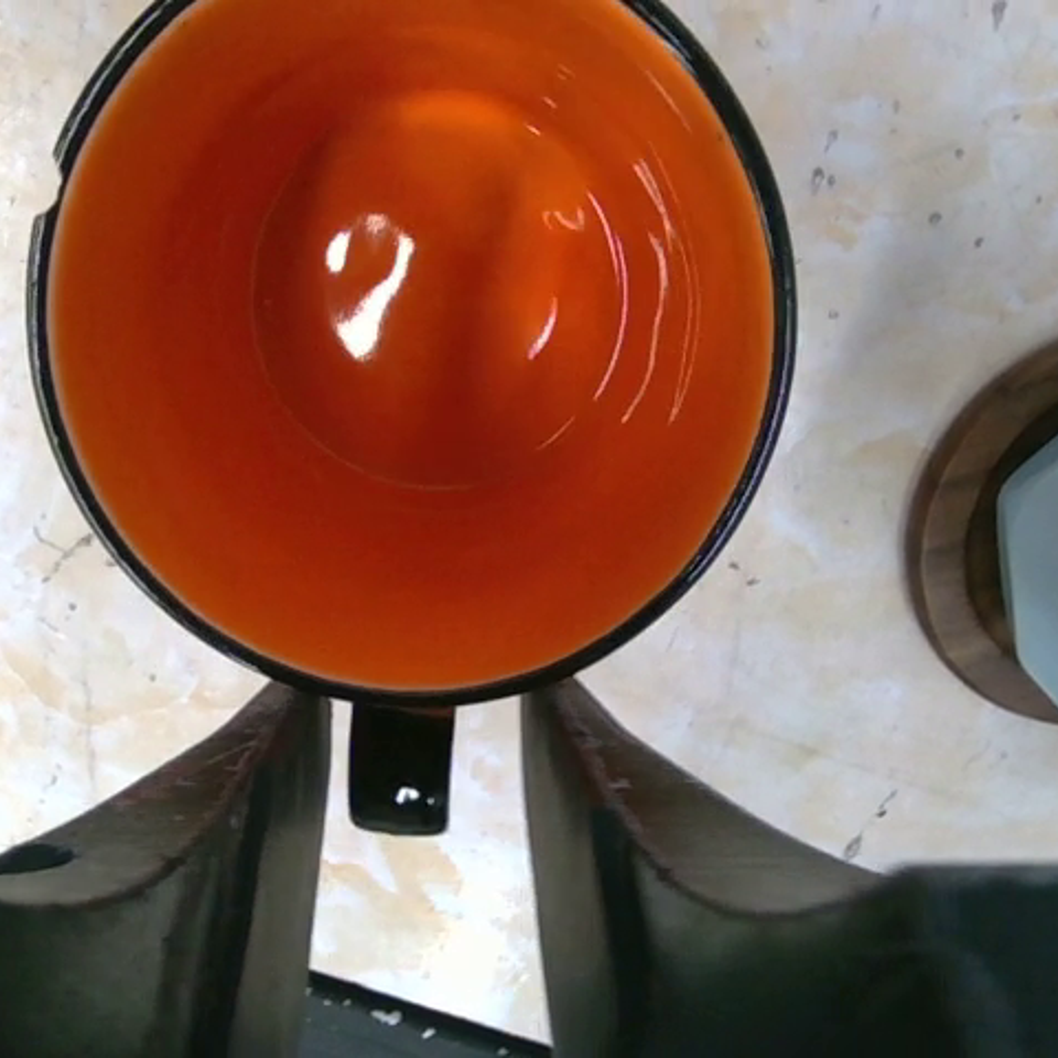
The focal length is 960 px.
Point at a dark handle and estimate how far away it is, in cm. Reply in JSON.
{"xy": [395, 737], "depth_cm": 14.2}
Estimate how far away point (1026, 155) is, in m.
0.18
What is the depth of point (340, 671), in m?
0.12
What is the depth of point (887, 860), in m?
0.23
